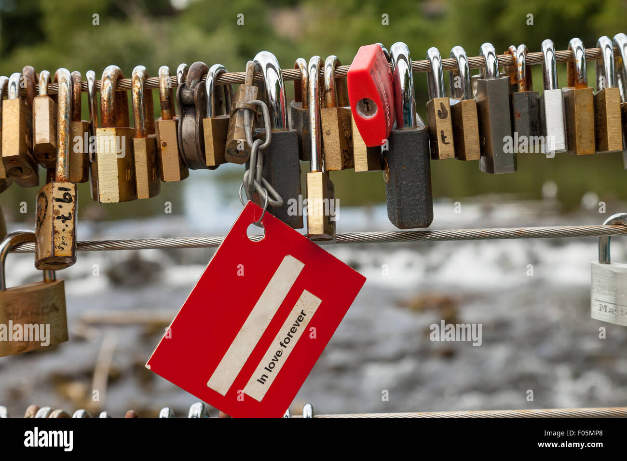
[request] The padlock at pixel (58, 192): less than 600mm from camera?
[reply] Yes.
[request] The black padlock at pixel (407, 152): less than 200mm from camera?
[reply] No.
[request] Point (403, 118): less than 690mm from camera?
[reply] Yes.
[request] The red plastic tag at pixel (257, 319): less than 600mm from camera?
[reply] Yes.
